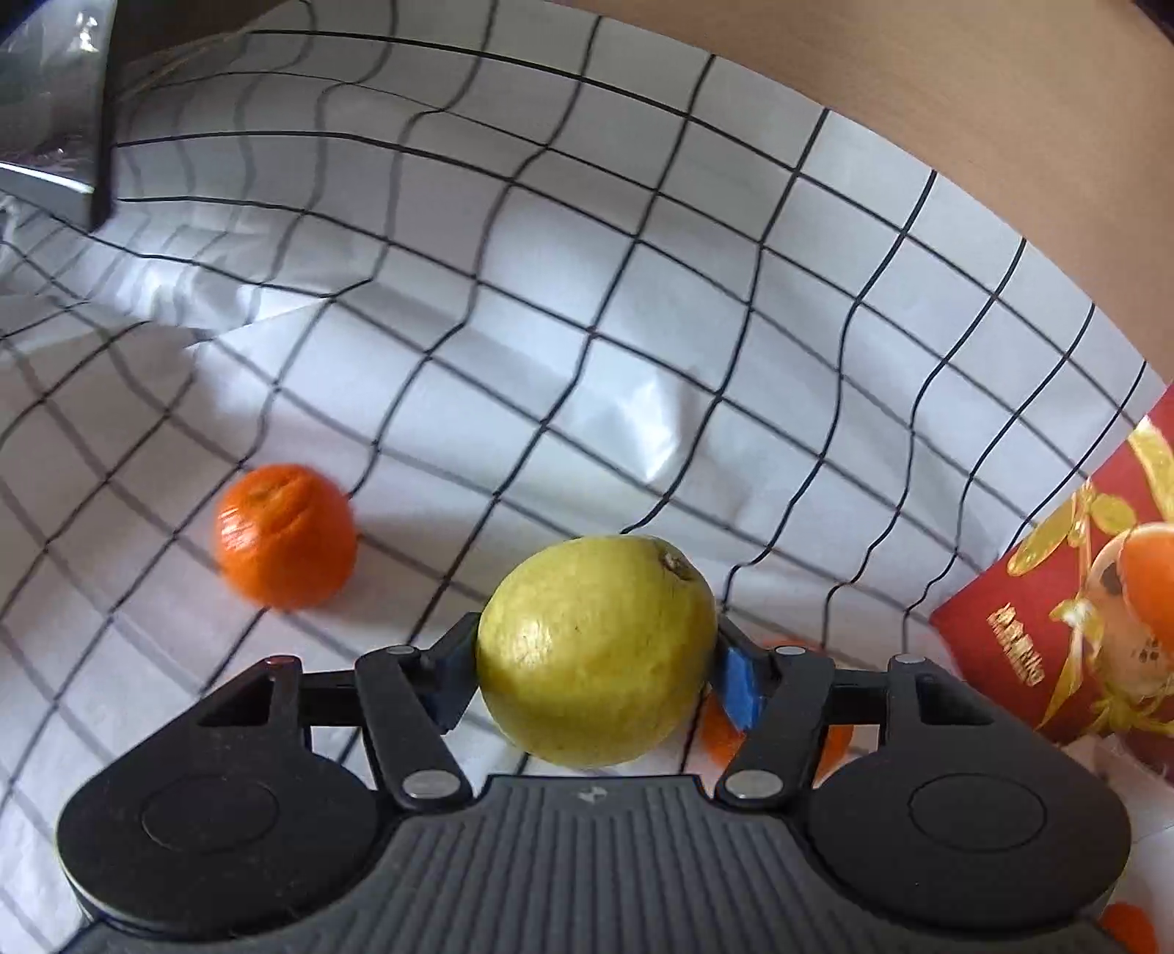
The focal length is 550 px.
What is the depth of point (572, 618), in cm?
10.5
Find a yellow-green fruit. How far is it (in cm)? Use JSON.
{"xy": [596, 650], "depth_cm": 10.3}
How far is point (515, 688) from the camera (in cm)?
10.7
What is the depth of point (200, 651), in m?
0.124
